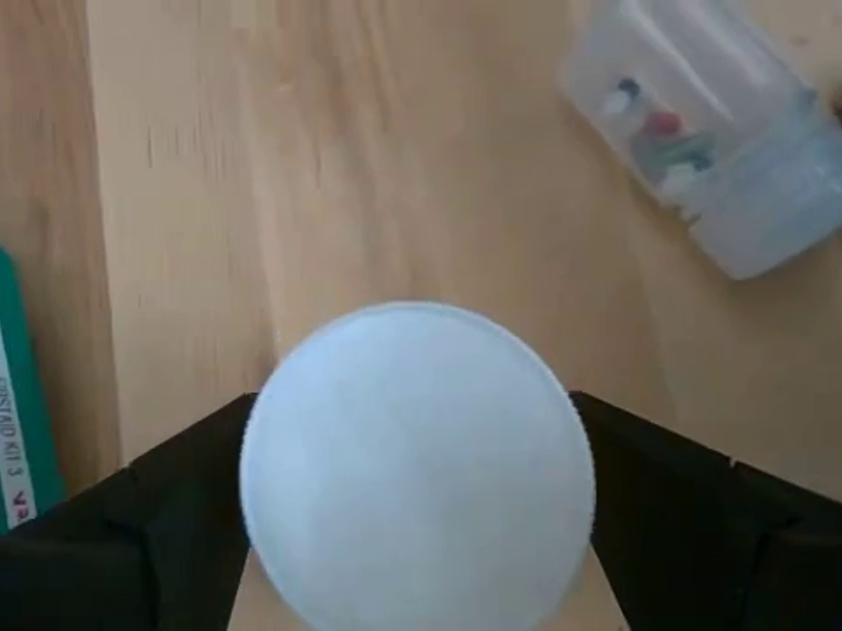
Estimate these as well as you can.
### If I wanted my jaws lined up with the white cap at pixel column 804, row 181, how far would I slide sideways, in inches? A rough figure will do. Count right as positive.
+3

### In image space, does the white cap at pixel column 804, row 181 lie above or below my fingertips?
above

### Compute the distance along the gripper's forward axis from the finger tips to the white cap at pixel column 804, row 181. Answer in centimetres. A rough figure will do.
1

